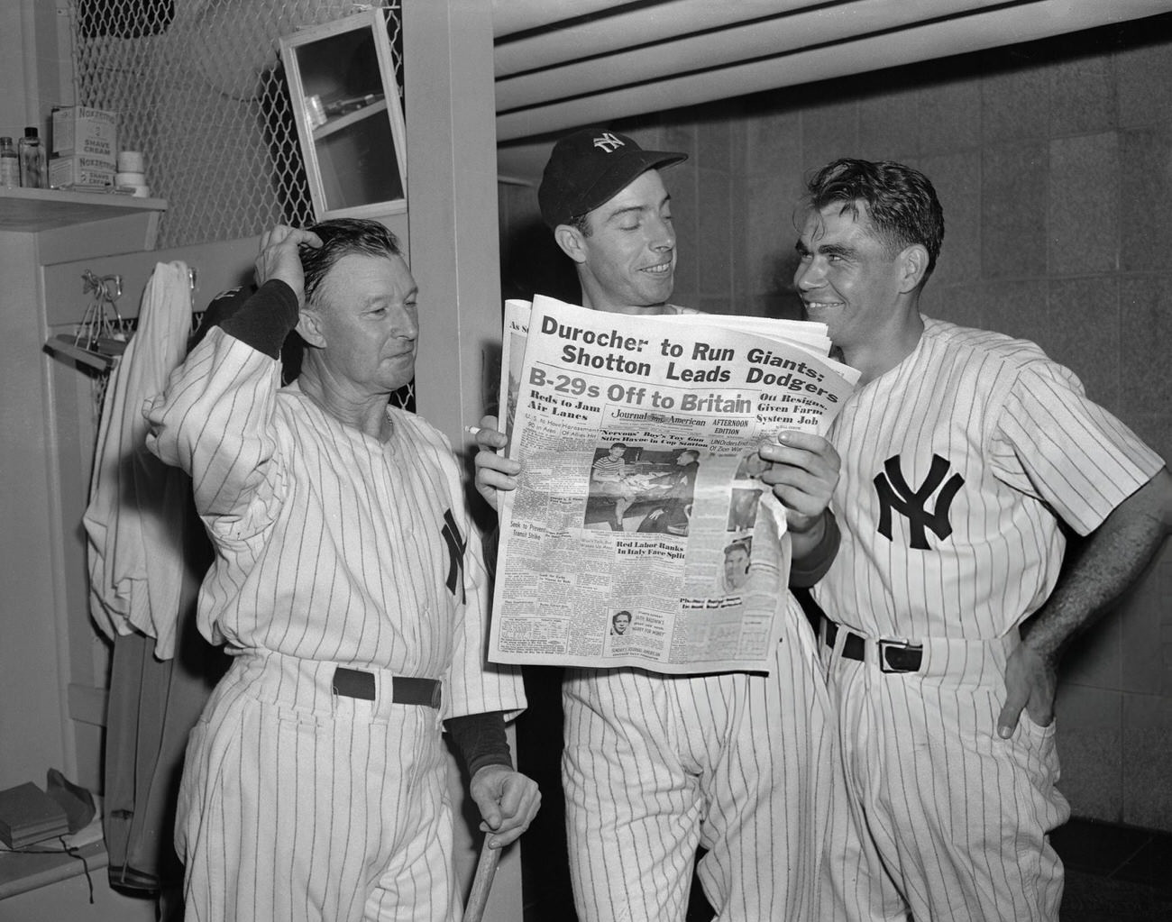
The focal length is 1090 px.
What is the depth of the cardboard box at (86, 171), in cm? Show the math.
Edges: (47, 171), (115, 174)
Physical span ≈ 15.5 cm
Span in the image = √((115 - 47)² + (174 - 171)²) = 68 px
Depth = focal length · physical span / span in the image = 1090 · 15.5 / 68 = 248.5 cm
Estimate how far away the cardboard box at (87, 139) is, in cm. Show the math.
Edges: (50, 136), (117, 136)
Physical span ≈ 15.3 cm
Span in the image = 117 - 50 = 67 px
Depth = focal length · physical span / span in the image = 1090 · 15.3 / 67 = 248.9 cm
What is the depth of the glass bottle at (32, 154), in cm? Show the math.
Edges: (30, 126), (34, 188)
Physical span ≈ 14.5 cm
Span in the image = √((34 - 30)² + (188 - 126)²) = 62 px
Depth = focal length · physical span / span in the image = 1090 · 14.5 / 62 = 254.9 cm
